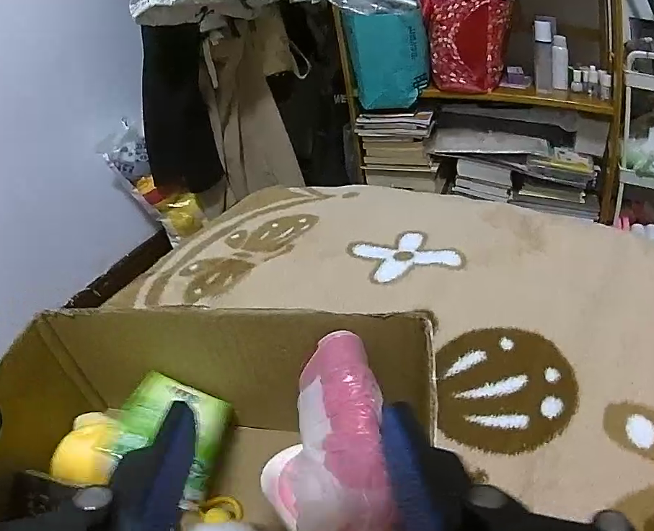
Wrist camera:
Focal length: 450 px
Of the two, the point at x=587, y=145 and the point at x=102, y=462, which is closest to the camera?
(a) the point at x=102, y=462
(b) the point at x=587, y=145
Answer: a
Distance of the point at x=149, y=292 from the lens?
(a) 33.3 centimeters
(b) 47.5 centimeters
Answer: b
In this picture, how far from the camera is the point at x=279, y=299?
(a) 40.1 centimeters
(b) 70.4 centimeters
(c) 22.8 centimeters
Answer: a
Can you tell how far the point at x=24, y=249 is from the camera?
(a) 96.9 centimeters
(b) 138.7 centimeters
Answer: a
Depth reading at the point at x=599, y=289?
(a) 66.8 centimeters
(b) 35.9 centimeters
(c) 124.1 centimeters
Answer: b
